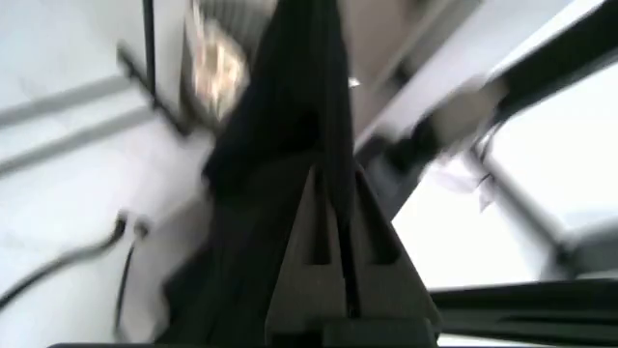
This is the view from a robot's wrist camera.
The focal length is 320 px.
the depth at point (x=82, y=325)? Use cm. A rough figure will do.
74cm
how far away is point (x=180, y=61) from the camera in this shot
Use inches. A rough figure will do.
47in
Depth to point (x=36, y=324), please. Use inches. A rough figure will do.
28in
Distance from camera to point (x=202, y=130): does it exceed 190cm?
nope
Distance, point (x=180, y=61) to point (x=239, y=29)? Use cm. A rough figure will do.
26cm
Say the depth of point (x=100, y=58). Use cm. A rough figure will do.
106cm
